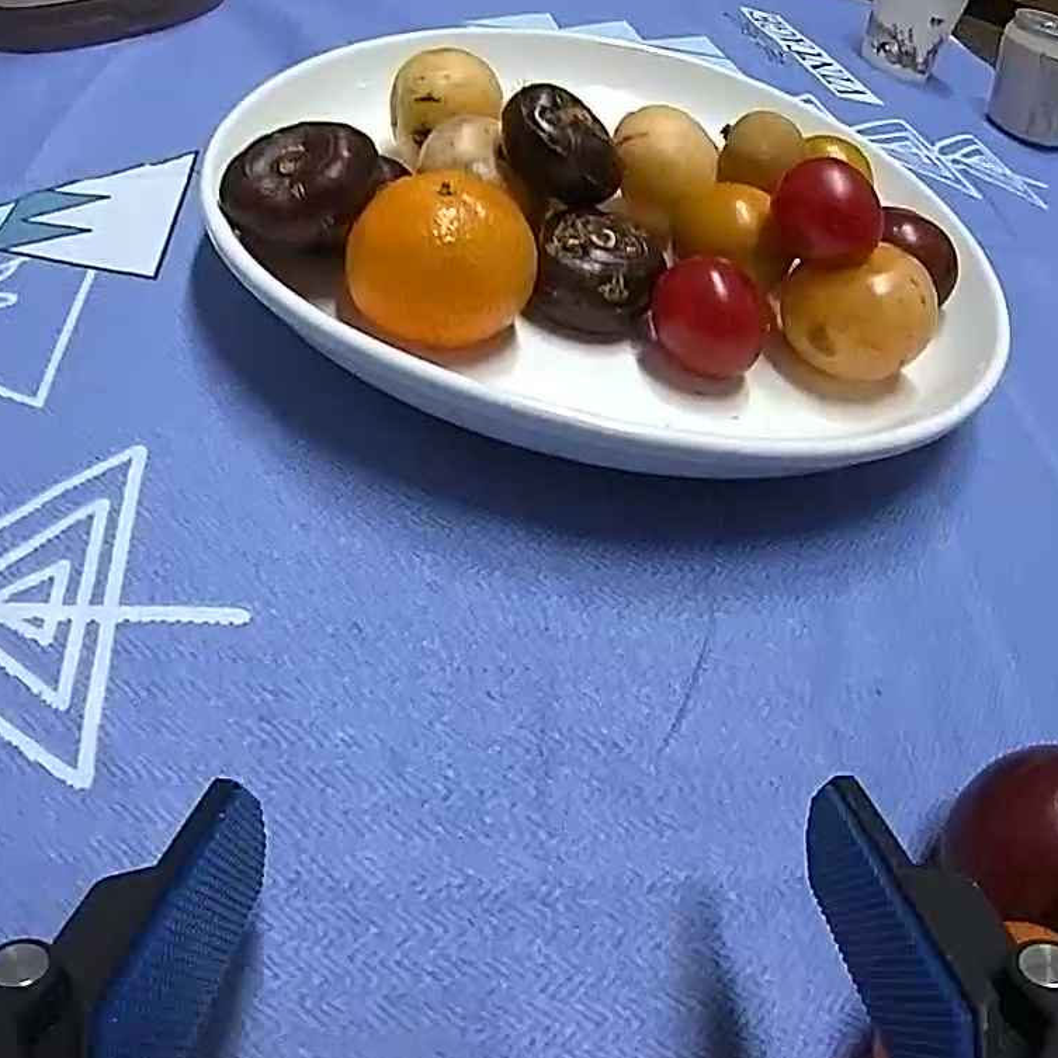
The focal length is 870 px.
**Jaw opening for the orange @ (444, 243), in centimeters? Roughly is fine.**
5 cm

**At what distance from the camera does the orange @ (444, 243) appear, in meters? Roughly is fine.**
Approximately 0.19 m.

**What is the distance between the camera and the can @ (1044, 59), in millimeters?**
Estimated at 427 mm.

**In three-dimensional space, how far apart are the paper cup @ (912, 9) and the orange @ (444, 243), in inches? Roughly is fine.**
Close to 20 in.

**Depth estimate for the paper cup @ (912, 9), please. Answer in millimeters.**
That's 465 mm.

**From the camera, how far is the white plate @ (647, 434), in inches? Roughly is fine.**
Around 7 in.

